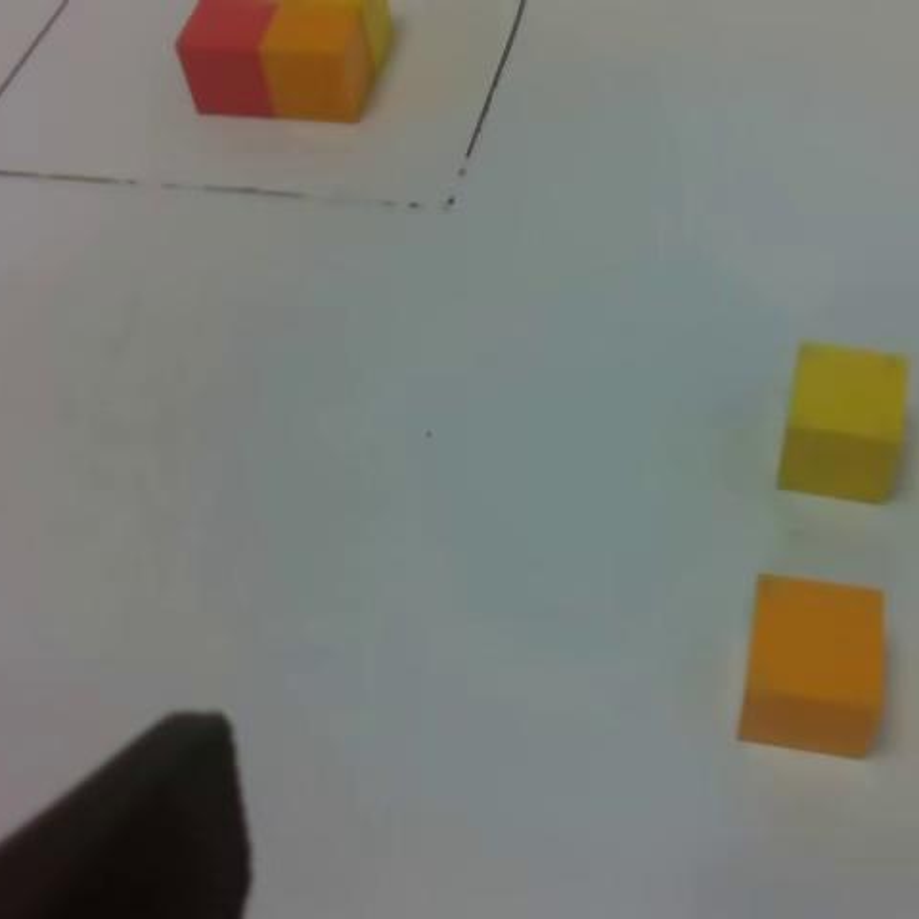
Prompt: Should a planner that only sees the left half of the picture be able to grasp the yellow cube seen at (847, 410)?
a. yes
b. no
Response: b.

Prompt: Which way should I slide the picture under the crop box to centre the yellow cube seen at (847, 410), left or right?
a. right
b. left
Response: b.

Prompt: Suppose a robot must pull the orange block seen at (812, 697), not push it, so it ends up further off-centre in the image. Which side of the orange block seen at (812, 697) should the gripper hold, left or right?
a. right
b. left
Response: a.

